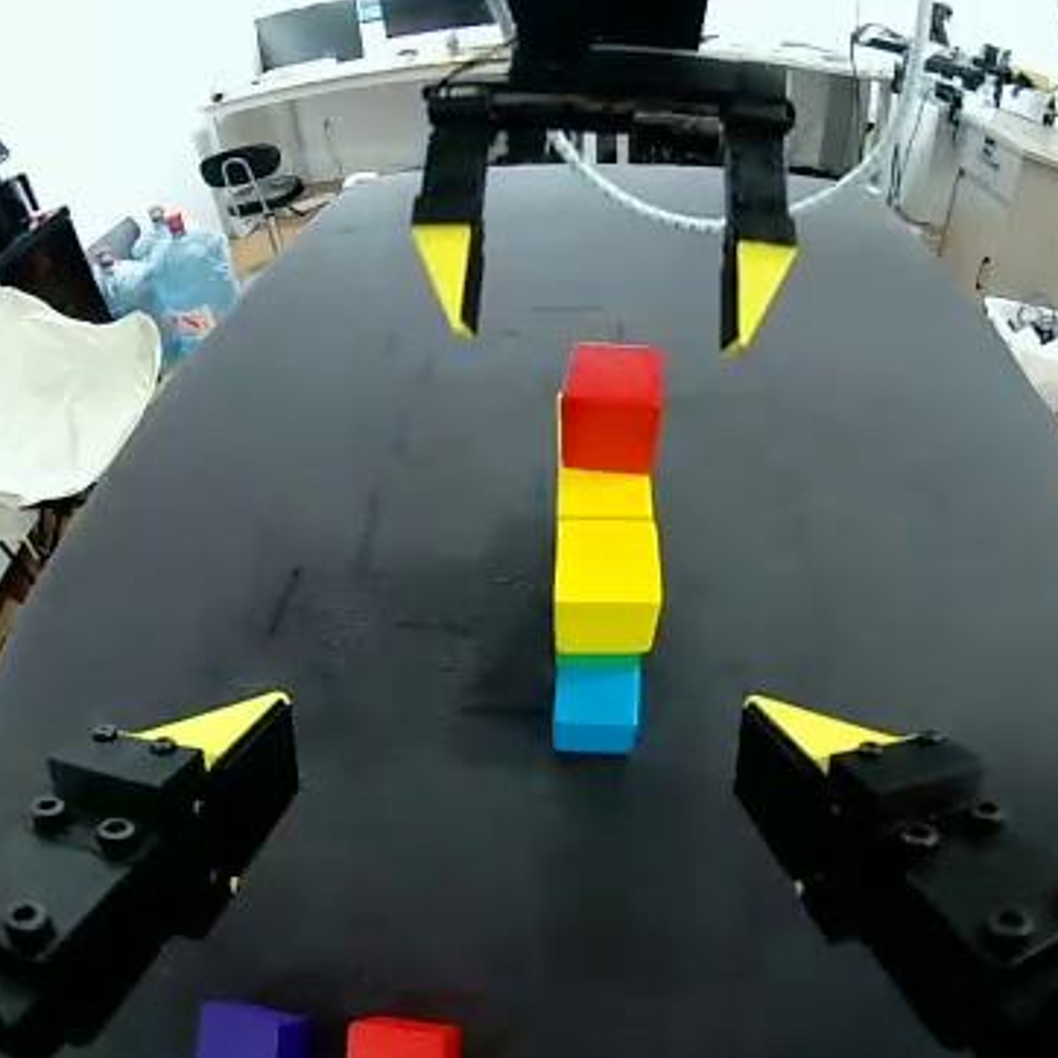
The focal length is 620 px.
The span of the end yellow cube @ (606, 556) from edge to edge is 1.2 in.
The Euclidean distance from the red cube @ (612, 387) to the end yellow cube @ (606, 556) measures 2.1 in.
The red cube @ (612, 387) is roughly 1.2 in across.
Comparing the blue cube @ (597, 688) with the end yellow cube @ (606, 556), the object at greater depth is the blue cube.
Judging by eye, the red cube @ (612, 387) is 7.4 in from the camera.
